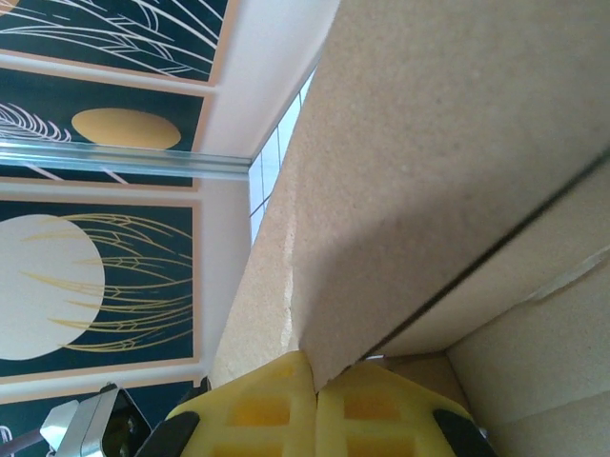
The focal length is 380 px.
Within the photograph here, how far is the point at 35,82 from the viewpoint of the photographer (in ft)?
1.72

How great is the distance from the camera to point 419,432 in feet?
0.19

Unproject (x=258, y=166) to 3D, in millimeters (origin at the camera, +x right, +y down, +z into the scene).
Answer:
(-85, -123, 700)

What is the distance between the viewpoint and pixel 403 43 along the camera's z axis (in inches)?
2.54

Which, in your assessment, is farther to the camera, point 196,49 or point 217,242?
point 217,242

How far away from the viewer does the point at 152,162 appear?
30.28 inches

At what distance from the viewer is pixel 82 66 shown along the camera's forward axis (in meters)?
0.50

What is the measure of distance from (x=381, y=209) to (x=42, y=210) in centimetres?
80.3

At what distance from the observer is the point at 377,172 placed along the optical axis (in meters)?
0.07

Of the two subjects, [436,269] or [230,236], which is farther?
[230,236]

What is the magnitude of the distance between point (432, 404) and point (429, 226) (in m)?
0.03

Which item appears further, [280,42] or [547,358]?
[280,42]

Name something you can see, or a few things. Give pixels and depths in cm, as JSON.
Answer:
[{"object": "cardboard panel", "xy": [429, 143], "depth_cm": 6.2}]

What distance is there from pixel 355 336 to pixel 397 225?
24 millimetres

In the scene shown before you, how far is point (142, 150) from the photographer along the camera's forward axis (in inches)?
29.56

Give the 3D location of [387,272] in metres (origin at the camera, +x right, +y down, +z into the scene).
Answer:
(0.015, 0.007, 0.069)

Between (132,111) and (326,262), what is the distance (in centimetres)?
63.8

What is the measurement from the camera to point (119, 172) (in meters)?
0.76
